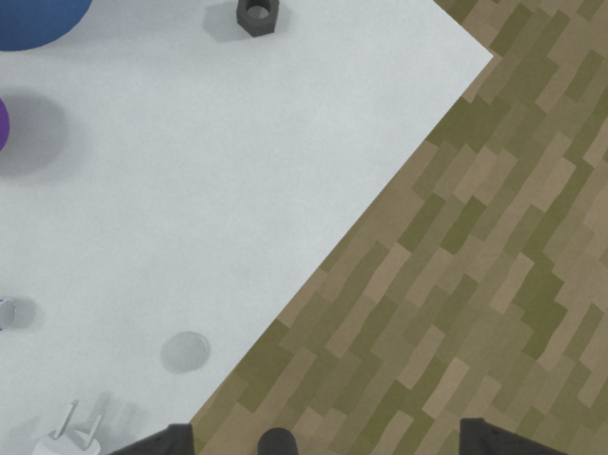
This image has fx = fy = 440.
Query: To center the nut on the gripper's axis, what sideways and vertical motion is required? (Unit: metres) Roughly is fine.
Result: 0.03m left; 0.14m up
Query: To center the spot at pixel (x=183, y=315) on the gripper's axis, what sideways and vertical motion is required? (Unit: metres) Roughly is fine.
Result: 0.07m left; 0.00m up
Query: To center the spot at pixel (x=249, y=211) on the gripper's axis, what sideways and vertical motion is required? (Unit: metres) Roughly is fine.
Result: 0.04m left; 0.05m up
